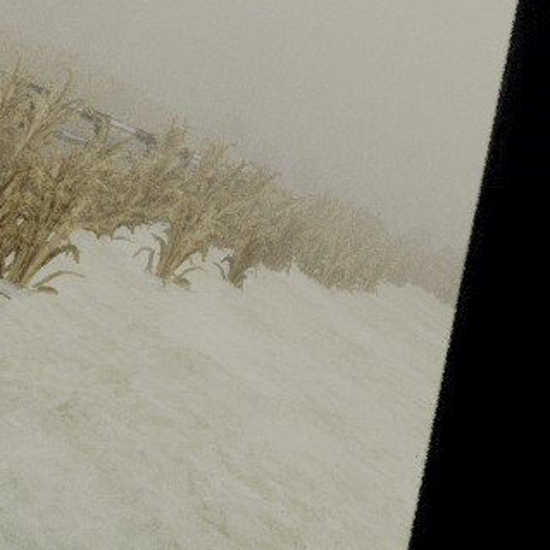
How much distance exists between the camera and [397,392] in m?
11.2

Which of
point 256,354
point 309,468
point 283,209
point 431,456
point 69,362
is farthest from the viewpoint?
point 283,209

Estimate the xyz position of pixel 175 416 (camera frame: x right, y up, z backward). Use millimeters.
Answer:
(-1020, -1369, -5876)

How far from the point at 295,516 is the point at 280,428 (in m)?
1.56

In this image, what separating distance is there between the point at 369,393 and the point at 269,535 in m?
5.40

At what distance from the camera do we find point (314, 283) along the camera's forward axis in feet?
46.9

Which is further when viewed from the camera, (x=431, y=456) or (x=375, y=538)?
(x=375, y=538)

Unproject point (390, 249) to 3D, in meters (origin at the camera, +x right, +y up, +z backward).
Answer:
(5.18, 1.34, -25.34)

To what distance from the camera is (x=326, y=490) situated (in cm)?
633

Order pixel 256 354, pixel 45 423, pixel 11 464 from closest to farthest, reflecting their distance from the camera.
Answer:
1. pixel 11 464
2. pixel 45 423
3. pixel 256 354

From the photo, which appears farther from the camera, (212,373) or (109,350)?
(212,373)

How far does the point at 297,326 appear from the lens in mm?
11637

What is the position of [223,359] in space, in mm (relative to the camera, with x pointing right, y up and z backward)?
(-730, -1103, -7975)

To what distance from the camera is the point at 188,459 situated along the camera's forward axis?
5.33 m

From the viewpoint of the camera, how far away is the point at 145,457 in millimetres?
4959

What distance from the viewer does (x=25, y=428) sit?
4.39 meters

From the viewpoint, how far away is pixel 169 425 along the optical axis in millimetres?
5667

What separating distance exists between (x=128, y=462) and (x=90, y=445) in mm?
340

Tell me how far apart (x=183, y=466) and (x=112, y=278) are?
401 cm

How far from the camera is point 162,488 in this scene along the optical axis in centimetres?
474

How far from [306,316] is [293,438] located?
595 cm

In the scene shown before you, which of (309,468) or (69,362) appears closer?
(69,362)

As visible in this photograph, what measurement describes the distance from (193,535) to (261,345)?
16.3 feet
